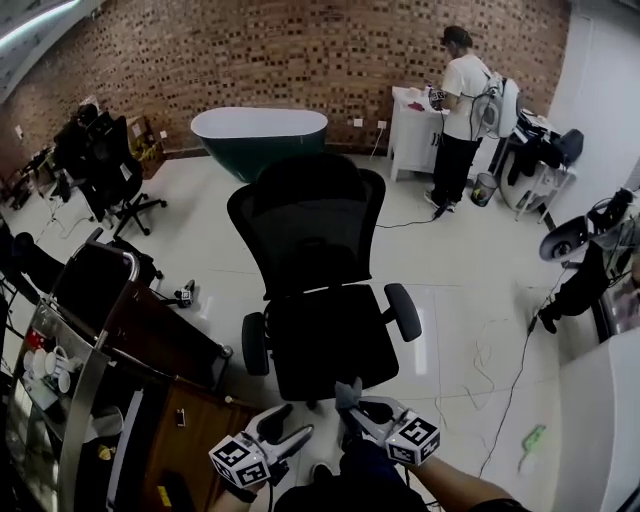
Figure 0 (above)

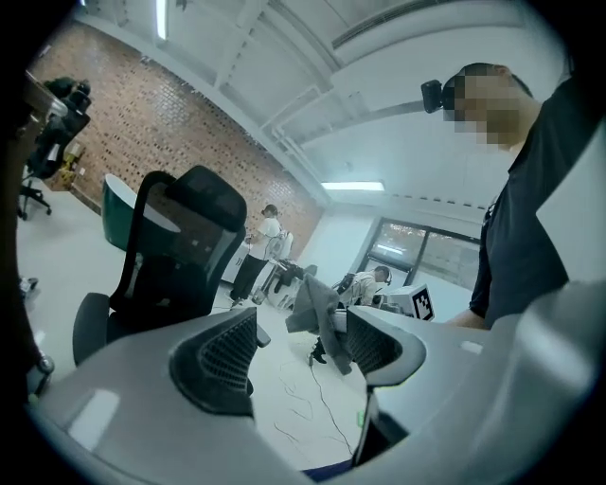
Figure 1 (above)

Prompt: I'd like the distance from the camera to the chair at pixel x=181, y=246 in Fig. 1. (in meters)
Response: 0.49

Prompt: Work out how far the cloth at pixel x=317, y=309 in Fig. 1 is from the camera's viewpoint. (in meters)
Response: 0.19

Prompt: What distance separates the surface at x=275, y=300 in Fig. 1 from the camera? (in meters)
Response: 2.66

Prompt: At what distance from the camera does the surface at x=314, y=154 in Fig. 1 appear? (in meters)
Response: 2.52

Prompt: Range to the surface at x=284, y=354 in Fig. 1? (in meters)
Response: 1.44

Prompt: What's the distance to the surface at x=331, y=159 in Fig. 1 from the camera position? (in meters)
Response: 2.46

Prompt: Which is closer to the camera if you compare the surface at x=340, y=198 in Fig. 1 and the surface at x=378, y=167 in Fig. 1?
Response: surface at x=378, y=167 in Fig. 1

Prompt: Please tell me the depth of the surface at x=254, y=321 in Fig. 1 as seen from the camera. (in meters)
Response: 0.10

